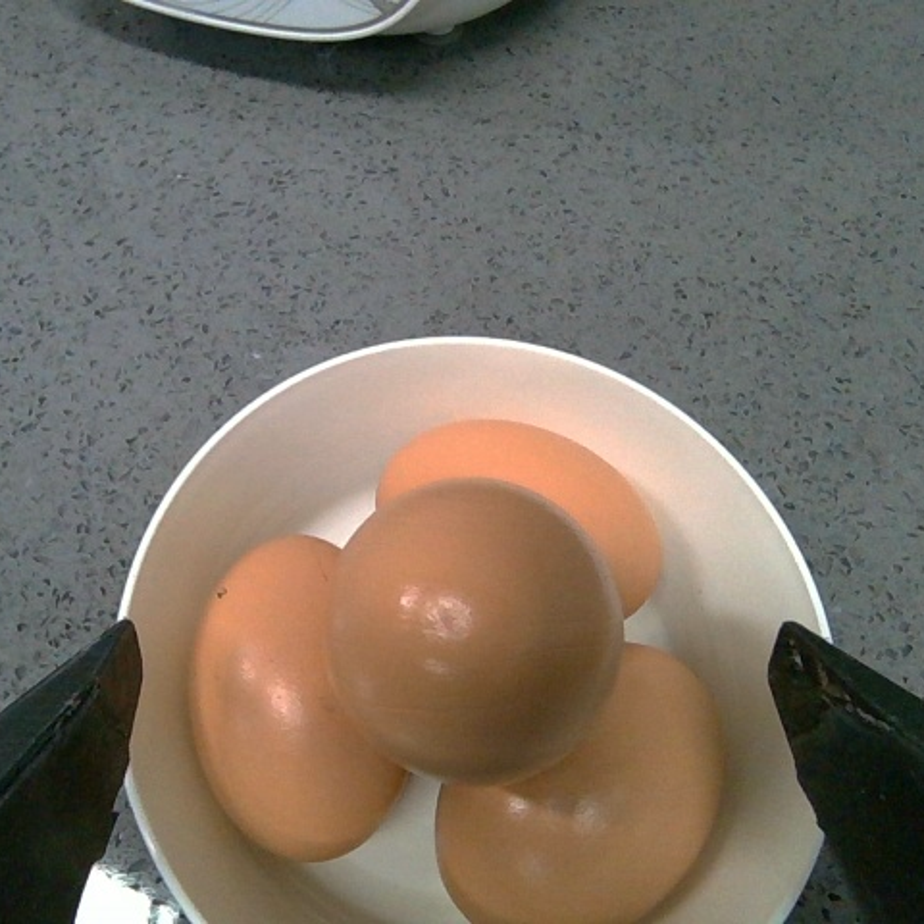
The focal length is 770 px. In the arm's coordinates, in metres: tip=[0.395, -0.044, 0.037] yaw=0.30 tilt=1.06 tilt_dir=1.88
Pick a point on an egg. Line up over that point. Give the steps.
Egg: pixel (295, 774)
Where the gripper would land: (440, 644)
Gap right in the image: about -0.022 m
Gap up in the image: about -0.011 m
Image right, in the arm's axes = (cos(yaw), sin(yaw)) = (cos(0.30), sin(0.30)) = (0.955, 0.296)
Image up, in the arm's axes = (-sin(yaw), cos(yaw)) = (-0.296, 0.955)
Move = gap right * image right + gap up * image up = -0.022 * (0.955, 0.296) + (-0.011) * (-0.296, 0.955) = (-0.018, -0.017) m
New position = tip + move = (0.395, -0.044) + (-0.018, -0.017) = (0.377, -0.061) m
Distance to move = sqrt((-0.018)^2 + (-0.017)^2) = 0.025 m
Lined up before moving (within 0.02 m)? 0.025 >= 0.02, so no
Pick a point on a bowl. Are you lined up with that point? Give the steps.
Bowl: pixel (295, 462)
Where the gripper would land: (440, 644)
Gap right in the image: about -0.026 m
Gap up in the image: about 0.050 m
Image right, in the arm's axes = (cos(yaw), sin(yaw)) = (cos(0.30), sin(0.30)) = (0.955, 0.296)
Image up, in the arm's axes = (-sin(yaw), cos(yaw)) = (-0.296, 0.955)
Move = gap right * image right + gap up * image up = -0.026 * (0.955, 0.296) + 0.050 * (-0.296, 0.955) = (-0.040, 0.040) m
New position = tip + move = (0.395, -0.044) + (-0.040, 0.040) = (0.355, -0.004) m
Distance to move = sqrt((-0.040)^2 + 0.040^2) = 0.057 m
Lined up (within 0.02 m)? 0.057 >= 0.02, so no
